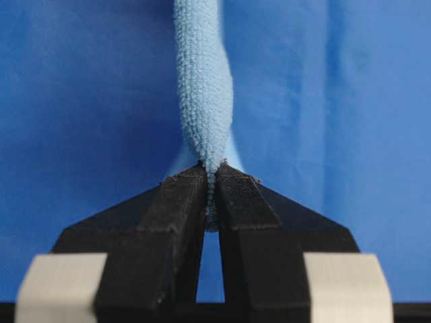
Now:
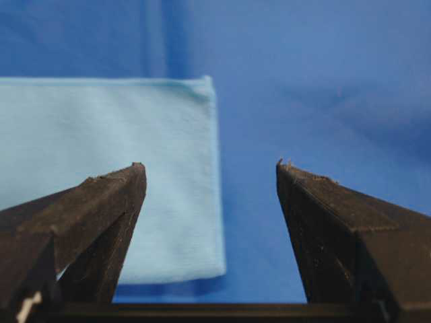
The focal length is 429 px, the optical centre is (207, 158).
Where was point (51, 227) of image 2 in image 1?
on the gripper
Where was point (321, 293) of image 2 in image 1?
on the gripper
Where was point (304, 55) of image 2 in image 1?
out of view
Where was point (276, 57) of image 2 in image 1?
out of view
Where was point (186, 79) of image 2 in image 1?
out of view
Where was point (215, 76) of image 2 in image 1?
out of view
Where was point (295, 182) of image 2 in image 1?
on the gripper
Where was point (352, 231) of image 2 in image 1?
on the gripper
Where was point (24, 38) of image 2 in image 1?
out of view
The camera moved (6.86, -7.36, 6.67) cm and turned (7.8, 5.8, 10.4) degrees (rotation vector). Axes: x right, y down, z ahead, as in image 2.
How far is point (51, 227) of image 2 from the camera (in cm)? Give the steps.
Same point in image 1: it moves with the camera, so can't triangulate
Estimated depth ≈ 9.6 cm
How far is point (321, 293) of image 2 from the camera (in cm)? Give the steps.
Same point in image 1: it moves with the camera, so can't triangulate
Estimated depth ≈ 12.3 cm
